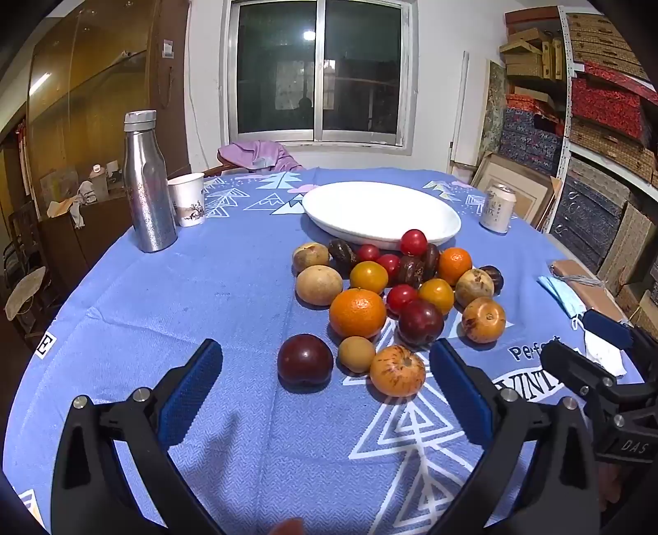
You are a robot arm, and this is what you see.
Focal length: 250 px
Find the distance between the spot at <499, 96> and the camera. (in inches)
43.3in
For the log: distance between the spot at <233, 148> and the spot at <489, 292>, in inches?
49.0in
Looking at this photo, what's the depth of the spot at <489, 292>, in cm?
22.3cm
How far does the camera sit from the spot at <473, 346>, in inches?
8.0in
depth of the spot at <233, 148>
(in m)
1.096m
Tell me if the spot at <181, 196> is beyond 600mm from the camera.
no
